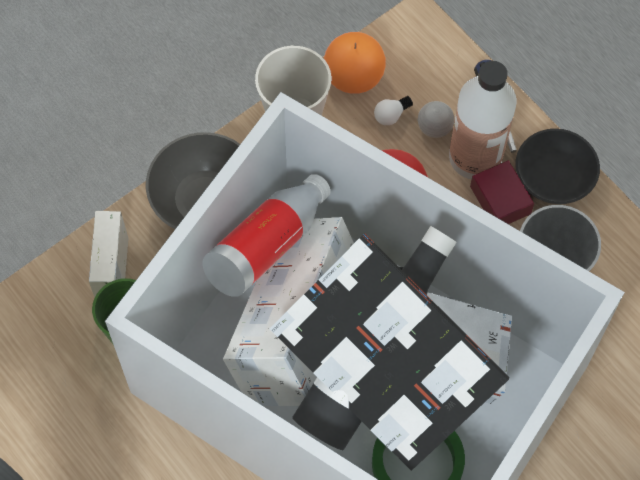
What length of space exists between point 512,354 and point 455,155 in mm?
239

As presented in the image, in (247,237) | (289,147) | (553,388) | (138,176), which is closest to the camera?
(553,388)

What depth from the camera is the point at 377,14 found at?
2589 millimetres

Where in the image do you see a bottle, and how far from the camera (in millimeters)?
[264,236], 1525 millimeters

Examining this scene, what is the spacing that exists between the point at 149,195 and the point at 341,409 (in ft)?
1.27

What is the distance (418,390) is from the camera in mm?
1439

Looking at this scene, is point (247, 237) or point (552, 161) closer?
point (247, 237)

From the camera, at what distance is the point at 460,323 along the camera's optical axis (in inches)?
60.87

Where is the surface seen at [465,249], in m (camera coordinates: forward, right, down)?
(1.564, 0.150, 0.010)

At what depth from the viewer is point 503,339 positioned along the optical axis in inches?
61.17

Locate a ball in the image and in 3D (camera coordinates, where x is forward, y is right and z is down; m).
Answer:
[436,119], at (1.740, 0.134, -0.138)

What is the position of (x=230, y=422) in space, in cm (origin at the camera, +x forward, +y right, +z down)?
(148.4, -8.8, 17.9)

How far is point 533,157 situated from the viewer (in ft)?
5.77

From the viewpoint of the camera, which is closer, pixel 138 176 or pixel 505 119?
pixel 505 119

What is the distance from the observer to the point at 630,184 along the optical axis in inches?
96.85

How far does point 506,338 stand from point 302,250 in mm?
229

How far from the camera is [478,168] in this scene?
5.665 feet

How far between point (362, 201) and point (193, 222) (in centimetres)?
21.5

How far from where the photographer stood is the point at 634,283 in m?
1.70
